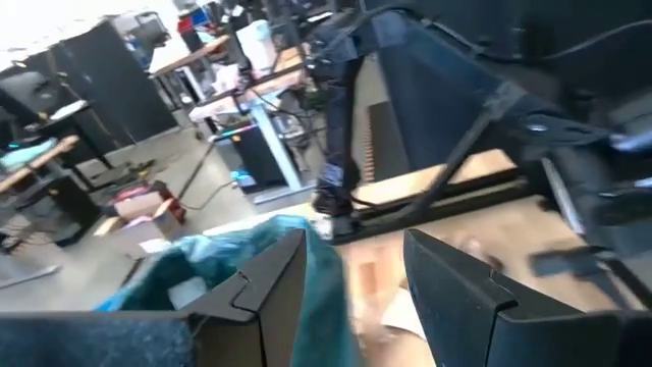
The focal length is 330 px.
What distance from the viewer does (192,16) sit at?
3473 mm

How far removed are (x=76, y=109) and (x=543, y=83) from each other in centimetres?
483.5

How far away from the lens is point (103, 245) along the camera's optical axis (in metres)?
3.026

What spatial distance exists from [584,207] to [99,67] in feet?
16.420

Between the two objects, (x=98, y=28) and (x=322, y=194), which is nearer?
(x=322, y=194)

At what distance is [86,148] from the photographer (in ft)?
13.577

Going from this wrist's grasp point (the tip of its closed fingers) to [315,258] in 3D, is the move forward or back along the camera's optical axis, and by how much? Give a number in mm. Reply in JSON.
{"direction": "forward", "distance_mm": 115}

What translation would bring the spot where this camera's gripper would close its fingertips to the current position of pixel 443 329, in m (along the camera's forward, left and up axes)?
(-0.032, -0.017, -0.015)

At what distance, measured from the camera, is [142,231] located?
8.081 ft

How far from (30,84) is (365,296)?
15.179 ft

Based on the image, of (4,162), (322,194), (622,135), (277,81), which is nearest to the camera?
(622,135)

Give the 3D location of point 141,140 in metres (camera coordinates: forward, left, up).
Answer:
(4.577, 2.616, 0.642)

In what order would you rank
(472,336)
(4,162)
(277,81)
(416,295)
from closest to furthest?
(472,336) → (416,295) → (277,81) → (4,162)

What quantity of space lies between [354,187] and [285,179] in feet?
6.609

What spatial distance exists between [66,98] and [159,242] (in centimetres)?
267.0

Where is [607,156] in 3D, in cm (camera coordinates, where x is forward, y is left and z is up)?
(33.1, -28.3, 3.0)

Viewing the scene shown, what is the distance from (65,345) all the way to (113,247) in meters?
3.493

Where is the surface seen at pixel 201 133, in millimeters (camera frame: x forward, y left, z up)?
(4840, 1871, 781)

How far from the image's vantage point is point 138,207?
2596mm

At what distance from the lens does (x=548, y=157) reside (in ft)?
1.215

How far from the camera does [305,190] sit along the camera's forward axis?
8.377ft

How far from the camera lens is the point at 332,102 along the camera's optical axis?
486 mm

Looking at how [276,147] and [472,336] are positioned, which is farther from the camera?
[276,147]

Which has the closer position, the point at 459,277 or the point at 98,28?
the point at 459,277

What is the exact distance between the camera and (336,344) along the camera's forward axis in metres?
0.211

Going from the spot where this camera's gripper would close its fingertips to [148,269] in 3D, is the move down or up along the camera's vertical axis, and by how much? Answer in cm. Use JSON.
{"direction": "down", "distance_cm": 5.9}

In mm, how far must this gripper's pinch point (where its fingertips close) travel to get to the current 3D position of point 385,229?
551
